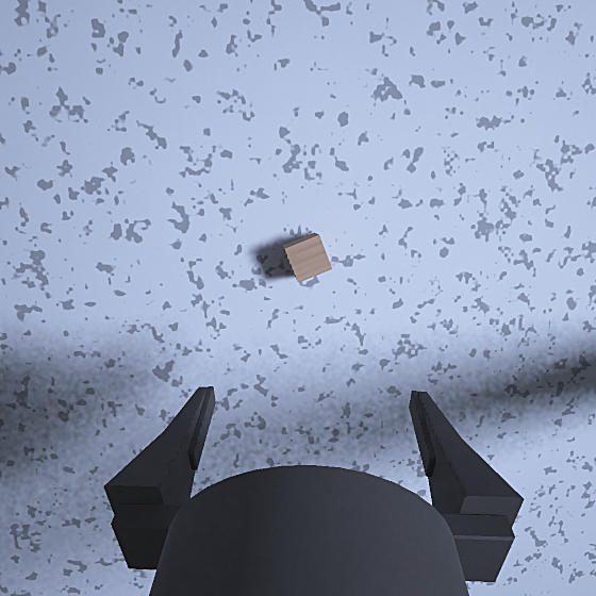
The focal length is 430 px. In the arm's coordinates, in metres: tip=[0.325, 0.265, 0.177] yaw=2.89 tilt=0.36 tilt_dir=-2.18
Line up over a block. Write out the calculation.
Block: at (308, 257)
Spot straight below the gripper: (289, 318)
Gap right in the picture ≈ 0.008 m
Gap up in the picture ≈ 0.038 m
Picture right, in the arm's axes = (cos(yaw), sin(yaw)) = (cos(2.89), sin(2.89)) = (-0.969, 0.249)
Picture up, in the arm's axes = (-sin(yaw), cos(yaw)) = (-0.249, -0.969)
Move = gap right · picture right + gap up · picture up = 0.008 · (-0.969, 0.249) + 0.038 · (-0.249, -0.969) = (-0.017, -0.035) m
New position = tip + move = (0.325, 0.265) + (-0.017, -0.035) = (0.308, 0.230) m
Length of the move = √((-0.017)² + (-0.035)²) = 0.039 m
Lined up to begin with (within 0.02 m)? 0.039 ≥ 0.02, so no
